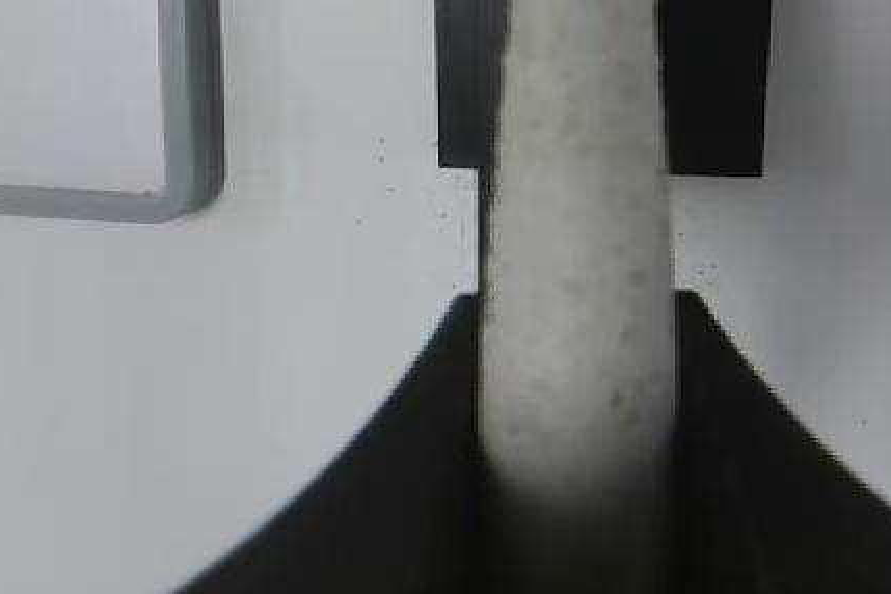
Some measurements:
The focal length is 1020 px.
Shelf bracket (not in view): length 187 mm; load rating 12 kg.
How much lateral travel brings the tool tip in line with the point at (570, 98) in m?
Left 0.001m
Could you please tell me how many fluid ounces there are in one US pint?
There are 16 US fluid ounces in one US pint.
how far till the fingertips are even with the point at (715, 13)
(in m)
About 0.132m
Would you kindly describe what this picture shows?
It is a close-up of a pale, speckled upright strip running between dark shapes, in front of a plain light surface.
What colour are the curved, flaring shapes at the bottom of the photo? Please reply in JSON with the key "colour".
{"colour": "black"}
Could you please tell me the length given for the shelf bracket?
187 mm
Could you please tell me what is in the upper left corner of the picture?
It is part of a grey, frame-like outline with a rounded corner.
